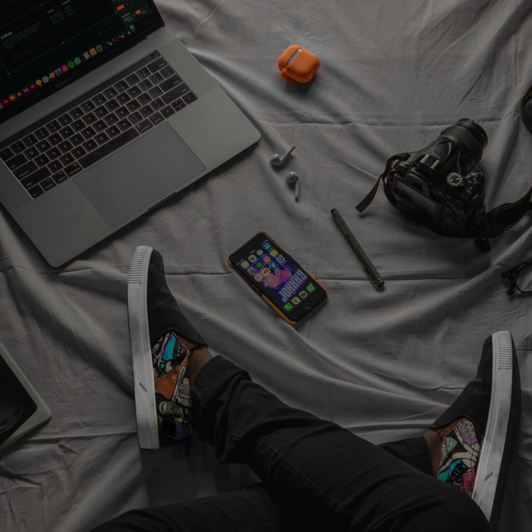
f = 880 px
Along the viewing direction, how far away is the black stylus pen, in centimetres? No need to be exact.

129 cm

Width of the black dslr camera at (442, 181) please. Use centimetres. No need to be exact.

13 cm

Could a parallel gripper set to 5 cm close around the smartphone? Write 1 for yes and 0 for no.

0

3 cm wide hole, the orange phone case at (267, 300) pass or not
Write 1 for yes and 0 for no.

0

